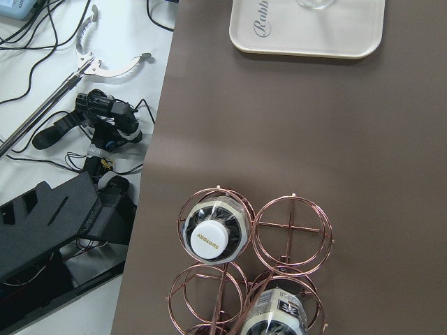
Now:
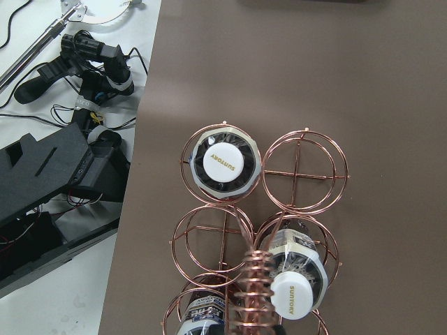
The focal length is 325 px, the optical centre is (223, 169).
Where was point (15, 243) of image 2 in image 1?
[28, 284]
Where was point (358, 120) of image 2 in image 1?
[350, 176]
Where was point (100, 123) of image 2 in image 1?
[110, 168]
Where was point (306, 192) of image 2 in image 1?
[300, 243]
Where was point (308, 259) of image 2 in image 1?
[288, 328]
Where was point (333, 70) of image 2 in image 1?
[326, 128]
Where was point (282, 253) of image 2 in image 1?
[265, 321]
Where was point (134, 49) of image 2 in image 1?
[142, 101]
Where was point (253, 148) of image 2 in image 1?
[239, 220]
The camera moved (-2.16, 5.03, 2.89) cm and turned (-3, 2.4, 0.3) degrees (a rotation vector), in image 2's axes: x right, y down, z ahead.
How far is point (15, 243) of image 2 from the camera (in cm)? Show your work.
Match in image 1: (28, 284)
Lens distortion: small
Corrected for the turn = (28, 284) rotated by (3, -2.4, -0.3) degrees = (13, 269)
Disparity in y = 269 - 243 = 26 px
Pixels from centre = 269 - 169 = 100 px
Depth = (focal length * move down - pixels from centre * move ahead) / disparity = (325 * 5.03 - 100 * 2.89) / 26 = (1634.75 - 289) / 26 = 1345.75 / 26 = 51.8 cm
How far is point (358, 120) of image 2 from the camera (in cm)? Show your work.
Match in image 1: (350, 176)
Lens distortion: small
Corrected for the turn = (350, 176) rotated by (3, -2.4, -0.3) degrees = (335, 158)
Disparity in y = 158 - 120 = 38 px
Pixels from centre = 158 - 169 = -11 px
Depth = (focal length * move down - pixels from centre * move ahead) / disparity = (325 * 5.03 - (-11) * 2.89) / 38 = (1634.75 - (-31.79)) / 38 = 1666.54 / 38 = 43.9 cm
